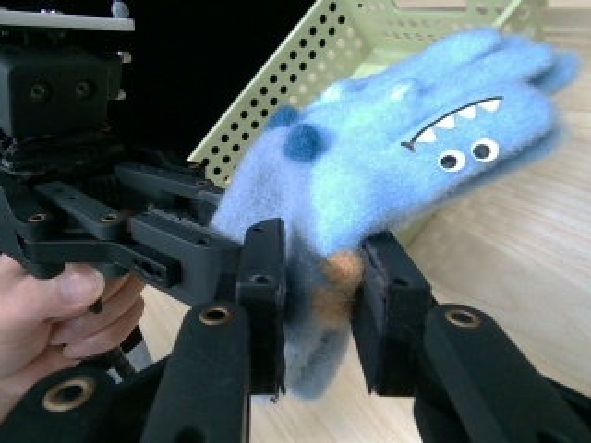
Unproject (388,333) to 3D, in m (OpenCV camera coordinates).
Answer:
(0.017, 0.020, 0.075)

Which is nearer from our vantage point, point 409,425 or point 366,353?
point 366,353

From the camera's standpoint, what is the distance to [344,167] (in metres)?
0.097

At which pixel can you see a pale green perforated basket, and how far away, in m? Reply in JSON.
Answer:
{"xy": [327, 56], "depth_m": 0.411}

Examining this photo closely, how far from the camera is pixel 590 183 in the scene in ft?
0.791

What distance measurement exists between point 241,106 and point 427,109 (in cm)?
31.8

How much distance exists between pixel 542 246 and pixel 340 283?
0.200 meters

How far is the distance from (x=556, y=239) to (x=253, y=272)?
0.742 ft

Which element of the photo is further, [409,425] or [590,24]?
[590,24]

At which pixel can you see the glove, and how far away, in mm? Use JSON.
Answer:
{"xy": [422, 155], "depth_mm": 89}

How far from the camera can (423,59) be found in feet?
0.331

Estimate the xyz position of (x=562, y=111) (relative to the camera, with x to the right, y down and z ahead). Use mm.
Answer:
(176, -73, 273)

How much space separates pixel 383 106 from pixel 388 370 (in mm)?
61

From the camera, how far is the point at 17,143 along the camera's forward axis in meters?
0.162

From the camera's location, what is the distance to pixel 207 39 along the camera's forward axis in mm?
849

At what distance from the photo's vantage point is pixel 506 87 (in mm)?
85

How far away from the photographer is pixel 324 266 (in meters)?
0.092

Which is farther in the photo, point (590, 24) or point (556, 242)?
point (590, 24)

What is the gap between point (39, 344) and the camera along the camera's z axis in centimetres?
17.7
